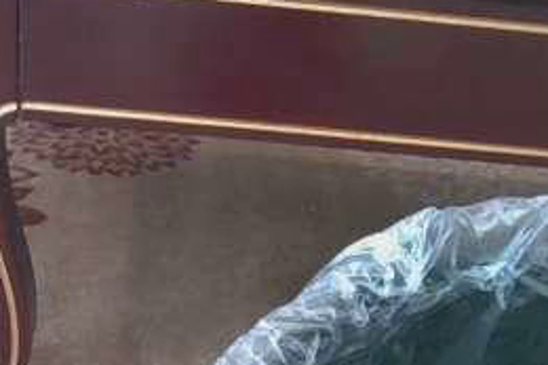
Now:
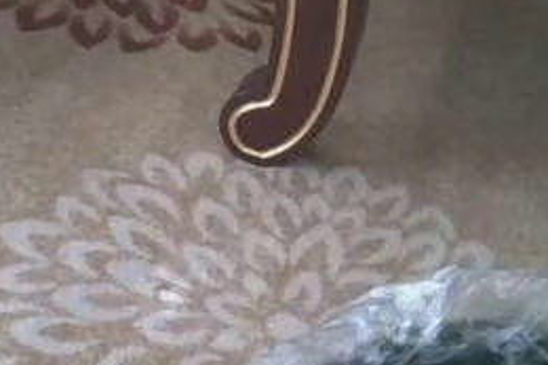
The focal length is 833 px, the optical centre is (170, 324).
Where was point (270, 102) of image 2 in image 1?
out of view
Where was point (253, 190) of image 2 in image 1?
out of view
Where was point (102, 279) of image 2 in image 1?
out of view
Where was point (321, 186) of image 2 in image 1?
out of view
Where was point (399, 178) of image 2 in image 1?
out of view
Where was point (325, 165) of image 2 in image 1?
out of view
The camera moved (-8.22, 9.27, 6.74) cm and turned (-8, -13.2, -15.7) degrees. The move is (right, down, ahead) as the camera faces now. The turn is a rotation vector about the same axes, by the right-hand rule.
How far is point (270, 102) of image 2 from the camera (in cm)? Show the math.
In image 1: out of view, so can't triangulate
Depth: about 70.9 cm
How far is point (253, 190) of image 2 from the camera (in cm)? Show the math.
In image 1: out of view, so can't triangulate
Depth: about 72.0 cm
